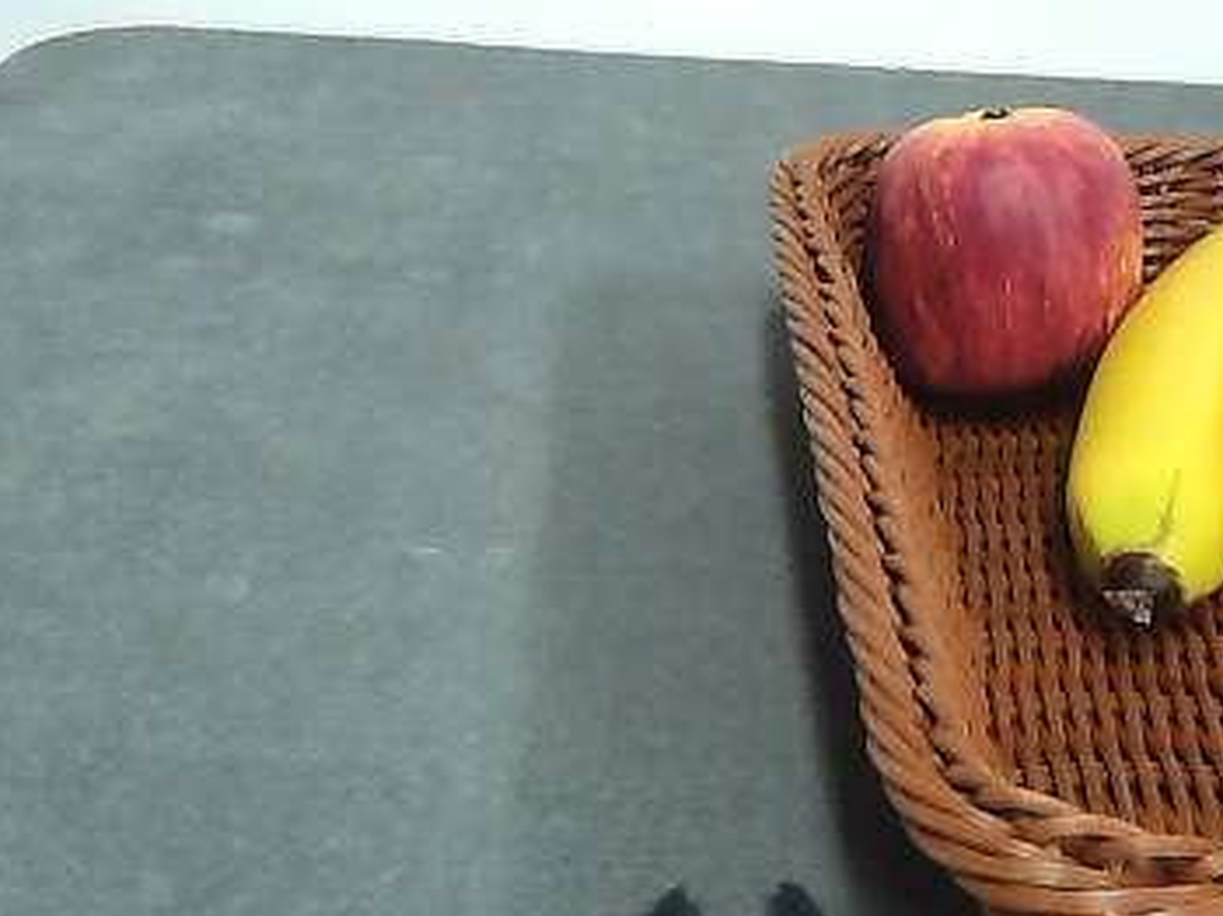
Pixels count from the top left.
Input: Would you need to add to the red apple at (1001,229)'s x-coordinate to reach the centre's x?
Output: no
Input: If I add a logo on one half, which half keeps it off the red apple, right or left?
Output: left
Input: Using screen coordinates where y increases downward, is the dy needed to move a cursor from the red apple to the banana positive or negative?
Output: positive
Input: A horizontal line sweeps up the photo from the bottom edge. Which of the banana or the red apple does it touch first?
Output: the banana
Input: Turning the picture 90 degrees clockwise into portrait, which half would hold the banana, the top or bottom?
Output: bottom
